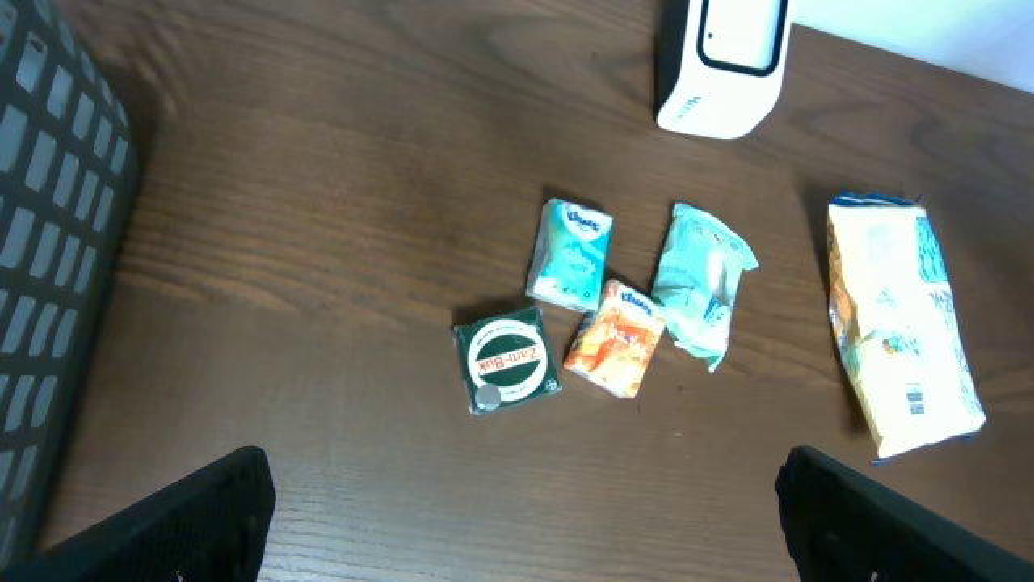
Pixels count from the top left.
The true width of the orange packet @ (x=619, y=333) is 5.3 cm.
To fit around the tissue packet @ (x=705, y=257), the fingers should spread 6.0 cm.
